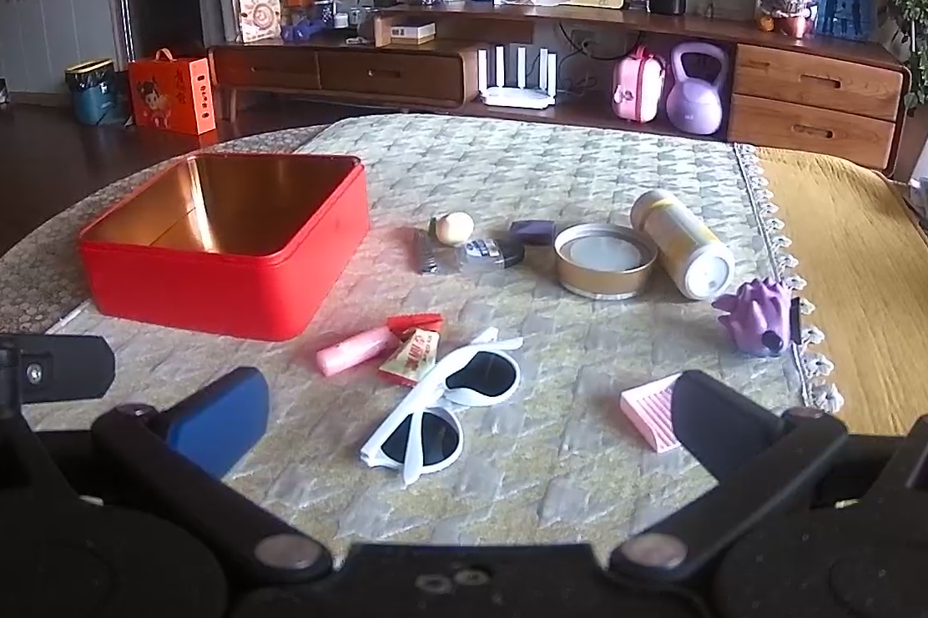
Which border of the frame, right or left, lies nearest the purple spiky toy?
right
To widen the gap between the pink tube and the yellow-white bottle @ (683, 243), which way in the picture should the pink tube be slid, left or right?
left
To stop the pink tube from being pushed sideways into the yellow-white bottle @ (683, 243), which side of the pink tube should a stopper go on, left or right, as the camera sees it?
right
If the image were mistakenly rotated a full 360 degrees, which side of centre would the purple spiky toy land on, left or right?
right
